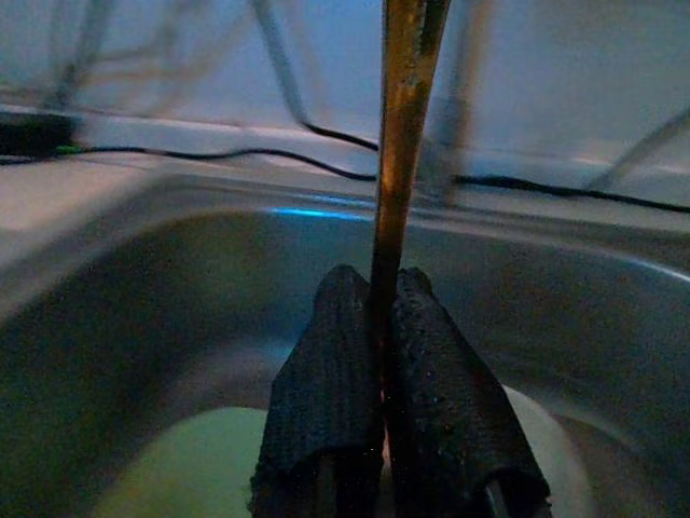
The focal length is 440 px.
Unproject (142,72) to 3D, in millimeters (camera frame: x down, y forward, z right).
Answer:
(-188, 452, -212)

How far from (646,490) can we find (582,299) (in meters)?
0.149

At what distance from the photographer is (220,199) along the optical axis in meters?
0.394

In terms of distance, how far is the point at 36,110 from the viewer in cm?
47.6

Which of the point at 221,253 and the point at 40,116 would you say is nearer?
the point at 221,253

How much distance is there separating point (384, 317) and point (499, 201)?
356 mm

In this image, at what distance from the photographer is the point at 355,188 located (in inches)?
16.58

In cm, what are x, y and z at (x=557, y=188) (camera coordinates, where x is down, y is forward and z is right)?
(-6.1, 41.3, 20.7)

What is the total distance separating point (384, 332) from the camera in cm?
8.0

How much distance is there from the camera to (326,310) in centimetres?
7.7

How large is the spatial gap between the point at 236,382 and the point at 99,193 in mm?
215

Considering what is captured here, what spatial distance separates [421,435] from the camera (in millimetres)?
61

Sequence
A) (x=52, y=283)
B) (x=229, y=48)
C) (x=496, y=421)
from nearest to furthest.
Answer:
(x=496, y=421) → (x=52, y=283) → (x=229, y=48)

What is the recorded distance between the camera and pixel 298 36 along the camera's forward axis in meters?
0.399

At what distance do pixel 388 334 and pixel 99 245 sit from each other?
11.73 inches

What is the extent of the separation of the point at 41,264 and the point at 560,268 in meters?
0.386

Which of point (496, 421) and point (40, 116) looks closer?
point (496, 421)

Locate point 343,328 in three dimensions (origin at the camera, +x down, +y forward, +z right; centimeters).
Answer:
(1.3, 7.2, 0.0)

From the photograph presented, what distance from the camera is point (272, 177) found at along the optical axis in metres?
0.434

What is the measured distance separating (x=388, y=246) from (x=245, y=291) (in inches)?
13.70

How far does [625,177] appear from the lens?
0.406m

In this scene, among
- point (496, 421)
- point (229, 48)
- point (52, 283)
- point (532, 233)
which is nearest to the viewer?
point (496, 421)

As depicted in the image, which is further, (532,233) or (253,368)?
(253,368)
